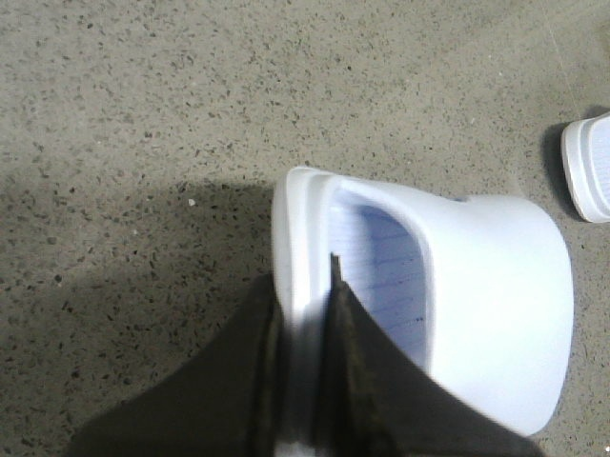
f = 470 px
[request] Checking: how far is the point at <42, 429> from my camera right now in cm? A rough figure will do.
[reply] 15 centimetres
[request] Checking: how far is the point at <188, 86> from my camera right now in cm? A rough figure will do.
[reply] 21 centimetres
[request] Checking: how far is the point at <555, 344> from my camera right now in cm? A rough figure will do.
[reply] 18 centimetres
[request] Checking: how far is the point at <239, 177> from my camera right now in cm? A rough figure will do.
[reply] 21 centimetres
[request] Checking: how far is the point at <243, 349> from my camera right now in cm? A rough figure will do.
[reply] 8 centimetres
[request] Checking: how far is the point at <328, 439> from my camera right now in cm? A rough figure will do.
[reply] 9 centimetres
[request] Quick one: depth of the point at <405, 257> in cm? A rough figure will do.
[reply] 17 centimetres
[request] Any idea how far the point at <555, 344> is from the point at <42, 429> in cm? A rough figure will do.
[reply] 18 centimetres
